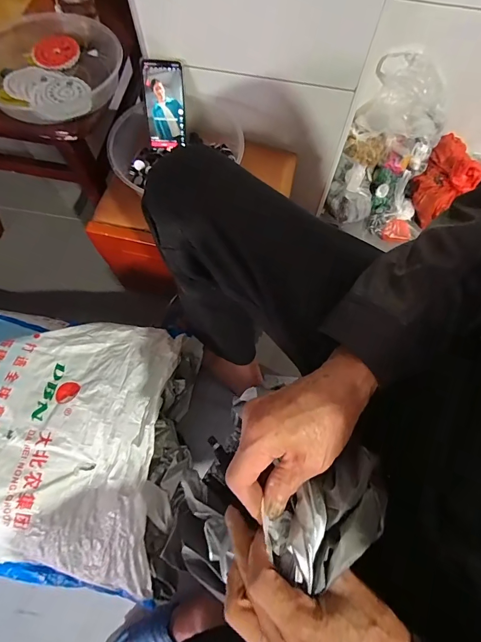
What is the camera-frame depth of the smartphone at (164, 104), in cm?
67.5
